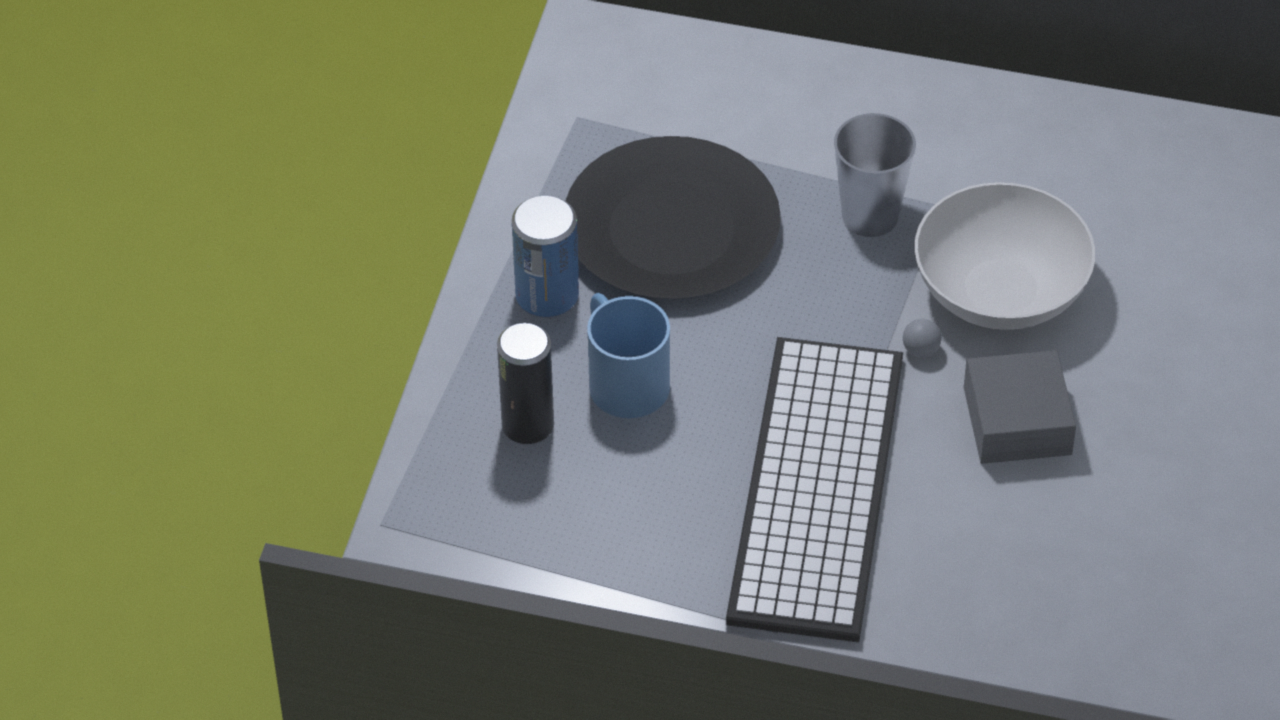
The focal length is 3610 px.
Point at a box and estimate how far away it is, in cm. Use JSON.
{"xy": [1019, 407], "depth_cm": 358.4}
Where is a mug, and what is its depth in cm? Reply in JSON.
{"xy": [628, 355], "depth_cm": 368.5}
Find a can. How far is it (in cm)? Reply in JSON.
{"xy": [545, 256], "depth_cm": 364.4}
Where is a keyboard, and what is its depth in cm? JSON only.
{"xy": [815, 490], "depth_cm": 356.0}
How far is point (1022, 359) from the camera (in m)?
3.623
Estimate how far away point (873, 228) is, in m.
3.777
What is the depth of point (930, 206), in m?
3.817
